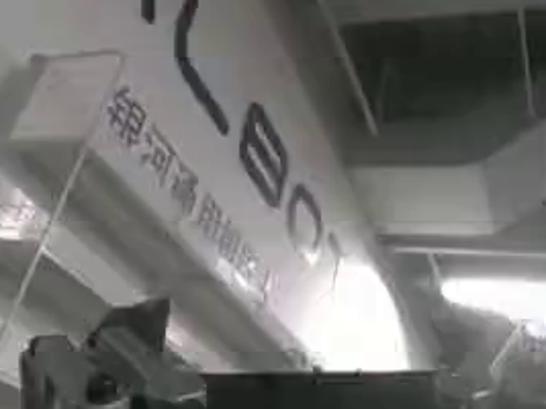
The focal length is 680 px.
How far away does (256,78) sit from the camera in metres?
3.682

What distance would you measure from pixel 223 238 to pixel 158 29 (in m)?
1.107

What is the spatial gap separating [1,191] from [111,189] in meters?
0.325

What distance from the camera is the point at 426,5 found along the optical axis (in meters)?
4.017

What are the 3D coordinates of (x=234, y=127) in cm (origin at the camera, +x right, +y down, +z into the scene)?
(-20.2, -39.8, 348.1)

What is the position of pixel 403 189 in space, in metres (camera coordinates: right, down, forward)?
(0.991, -0.123, 5.158)

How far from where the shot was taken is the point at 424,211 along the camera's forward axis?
17.603 ft

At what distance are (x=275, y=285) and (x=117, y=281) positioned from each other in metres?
1.524

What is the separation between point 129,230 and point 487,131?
125.24 inches

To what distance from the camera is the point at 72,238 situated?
2370mm

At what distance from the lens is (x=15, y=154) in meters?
2.020

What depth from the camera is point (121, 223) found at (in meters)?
2.339

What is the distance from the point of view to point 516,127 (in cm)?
469.3

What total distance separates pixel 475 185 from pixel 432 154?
1.214 feet

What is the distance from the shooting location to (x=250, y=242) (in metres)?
3.709

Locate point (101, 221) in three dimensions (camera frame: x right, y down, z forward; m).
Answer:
(-0.598, 0.057, 2.368)

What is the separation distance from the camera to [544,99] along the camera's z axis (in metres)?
4.702
